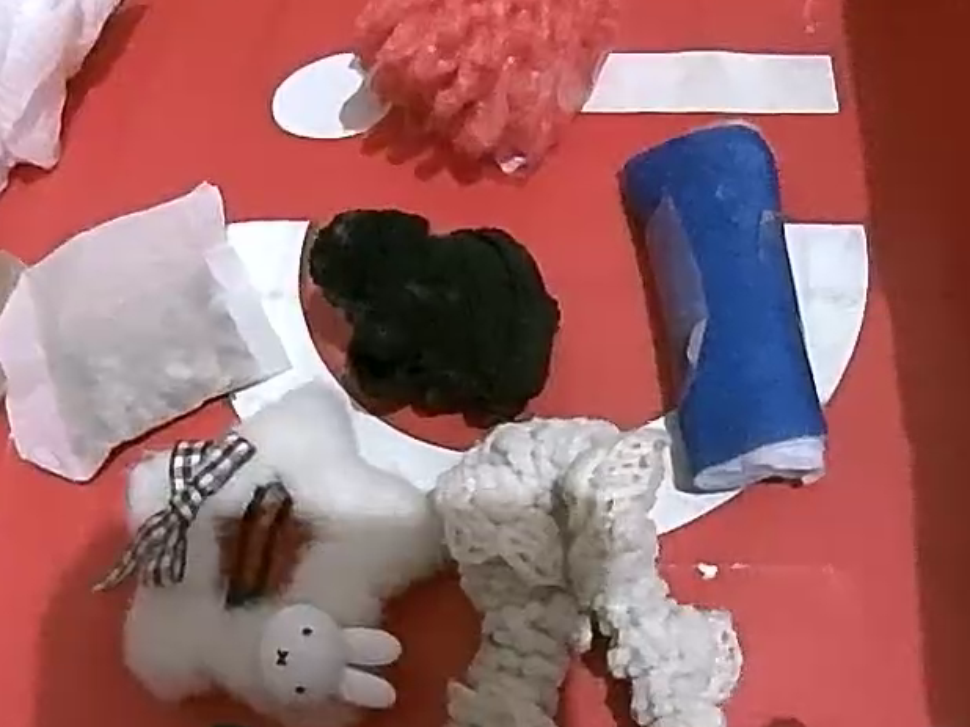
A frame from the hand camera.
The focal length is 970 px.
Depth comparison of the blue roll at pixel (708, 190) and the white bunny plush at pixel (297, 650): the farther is the blue roll.
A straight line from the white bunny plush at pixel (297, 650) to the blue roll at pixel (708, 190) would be 11 centimeters long.
